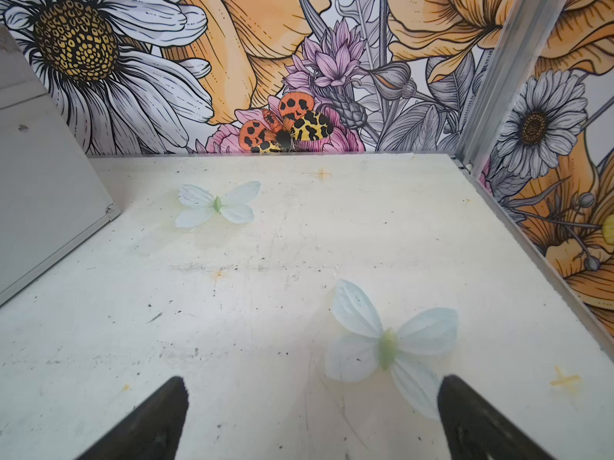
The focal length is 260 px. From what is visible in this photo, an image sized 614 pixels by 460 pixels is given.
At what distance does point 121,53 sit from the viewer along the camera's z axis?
1.170 ft

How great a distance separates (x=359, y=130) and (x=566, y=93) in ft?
0.818

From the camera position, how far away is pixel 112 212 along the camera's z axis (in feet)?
0.972

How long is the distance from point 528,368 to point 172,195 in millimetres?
390

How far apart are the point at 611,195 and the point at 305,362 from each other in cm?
33.3

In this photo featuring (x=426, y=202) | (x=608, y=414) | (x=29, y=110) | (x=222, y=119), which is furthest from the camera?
(x=222, y=119)

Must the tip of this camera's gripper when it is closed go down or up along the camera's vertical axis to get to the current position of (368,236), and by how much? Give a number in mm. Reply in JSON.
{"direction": "up", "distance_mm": 48}

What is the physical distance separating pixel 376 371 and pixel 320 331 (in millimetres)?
49

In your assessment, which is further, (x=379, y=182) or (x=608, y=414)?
(x=379, y=182)

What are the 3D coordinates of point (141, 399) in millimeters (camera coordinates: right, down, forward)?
(-110, 106, 170)

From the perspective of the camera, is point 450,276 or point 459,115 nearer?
point 450,276

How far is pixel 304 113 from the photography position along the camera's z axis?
0.411 metres

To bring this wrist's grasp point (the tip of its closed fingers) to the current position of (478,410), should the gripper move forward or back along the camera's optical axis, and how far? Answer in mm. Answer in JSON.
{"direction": "back", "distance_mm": 21}

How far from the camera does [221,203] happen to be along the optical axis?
0.321 metres

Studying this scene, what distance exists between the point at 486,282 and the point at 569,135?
20.5 cm

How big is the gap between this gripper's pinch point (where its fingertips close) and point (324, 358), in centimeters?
10.2

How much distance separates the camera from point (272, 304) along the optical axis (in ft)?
0.722

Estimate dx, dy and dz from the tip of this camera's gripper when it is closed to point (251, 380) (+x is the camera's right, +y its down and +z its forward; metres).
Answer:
(-0.040, 0.044, 0.086)

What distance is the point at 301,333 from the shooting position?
202 mm

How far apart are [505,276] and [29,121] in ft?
1.414

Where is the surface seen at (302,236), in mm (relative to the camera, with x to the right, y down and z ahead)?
(-5, 8, 279)

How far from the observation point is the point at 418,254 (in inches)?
10.24

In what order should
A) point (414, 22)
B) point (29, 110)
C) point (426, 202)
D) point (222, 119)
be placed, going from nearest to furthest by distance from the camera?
point (29, 110) → point (426, 202) → point (414, 22) → point (222, 119)

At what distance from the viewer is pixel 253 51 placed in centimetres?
35.8

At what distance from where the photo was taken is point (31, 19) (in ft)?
1.090

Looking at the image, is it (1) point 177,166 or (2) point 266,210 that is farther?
(1) point 177,166

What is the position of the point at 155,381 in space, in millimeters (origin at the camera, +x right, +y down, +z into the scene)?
(-105, 99, 178)
